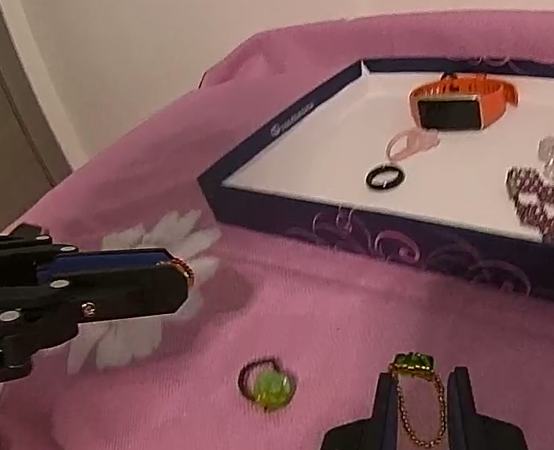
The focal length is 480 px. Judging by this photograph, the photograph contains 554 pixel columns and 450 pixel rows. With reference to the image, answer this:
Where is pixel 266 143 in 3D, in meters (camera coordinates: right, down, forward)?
(-0.008, -0.056, 0.329)

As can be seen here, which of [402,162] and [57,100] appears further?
[57,100]

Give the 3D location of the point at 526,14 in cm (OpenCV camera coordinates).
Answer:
(19.8, -18.7, 34.2)

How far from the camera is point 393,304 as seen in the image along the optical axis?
0.197m

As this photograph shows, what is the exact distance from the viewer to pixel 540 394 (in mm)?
136

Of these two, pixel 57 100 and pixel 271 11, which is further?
pixel 57 100

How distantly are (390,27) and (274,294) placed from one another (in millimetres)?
327

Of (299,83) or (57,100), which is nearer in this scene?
(299,83)

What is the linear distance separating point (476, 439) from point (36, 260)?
185 mm

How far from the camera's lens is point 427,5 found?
1.373 feet

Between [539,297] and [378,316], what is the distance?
67mm

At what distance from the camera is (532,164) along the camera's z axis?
0.236 metres

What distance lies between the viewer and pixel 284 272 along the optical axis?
9.54 inches

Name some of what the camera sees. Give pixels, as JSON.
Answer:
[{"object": "green-stone ring", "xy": [267, 385]}, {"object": "green-stone gold chain", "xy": [416, 401]}]

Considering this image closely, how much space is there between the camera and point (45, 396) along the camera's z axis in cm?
23.9

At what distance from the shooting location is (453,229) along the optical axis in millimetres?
177

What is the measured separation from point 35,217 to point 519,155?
1.501 ft

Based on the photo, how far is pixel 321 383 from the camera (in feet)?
0.590
